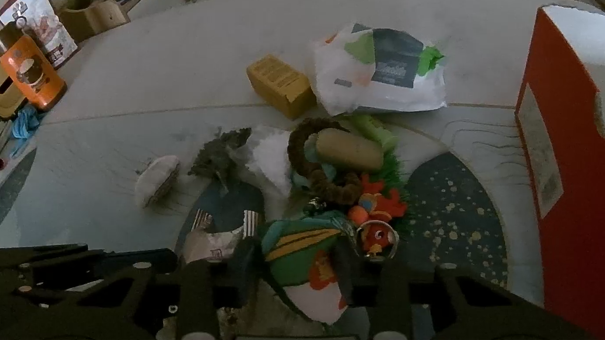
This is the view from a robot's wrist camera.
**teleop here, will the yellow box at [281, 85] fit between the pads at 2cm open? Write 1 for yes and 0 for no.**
0

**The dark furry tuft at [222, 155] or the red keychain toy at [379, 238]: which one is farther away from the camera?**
dark furry tuft

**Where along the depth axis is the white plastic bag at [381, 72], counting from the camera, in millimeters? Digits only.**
243

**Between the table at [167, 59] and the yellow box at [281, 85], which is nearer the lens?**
yellow box

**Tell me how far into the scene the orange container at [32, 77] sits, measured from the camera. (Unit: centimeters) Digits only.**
45.4

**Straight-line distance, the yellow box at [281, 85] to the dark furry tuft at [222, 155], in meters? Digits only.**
0.083

